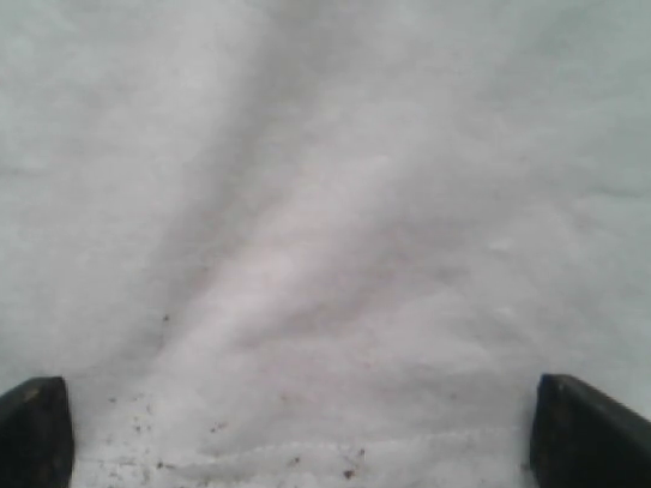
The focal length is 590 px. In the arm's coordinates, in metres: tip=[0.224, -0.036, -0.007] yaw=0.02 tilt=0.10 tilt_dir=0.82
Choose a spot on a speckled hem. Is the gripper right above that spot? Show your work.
Speckled hem: at (277, 462)
Going straight down, the gripper lands at: (306, 418)
Gap right in the image ≈ -0.006 m
Gap up in the image ≈ -0.008 m
Image right, in the arm's axes = (cos(yaw), sin(yaw)) = (cos(0.02), sin(0.02)) = (1.000, 0.020)
Image up, in the arm's axes = (-sin(yaw), cos(yaw)) = (-0.020, 1.000)
Move = gap right × image right + gap up × image up = -0.006 × (1.000, 0.020) + (-0.008) × (-0.020, 1.000) = (-0.006, -0.008) m
New position = tip + move = (0.224, -0.036) + (-0.006, -0.008) = (0.218, -0.044) m
Length of the move = √((-0.006)² + (-0.008)²) = 0.010 m
Lined up (within 0.02 m)? 0.010 < 0.02, so yes
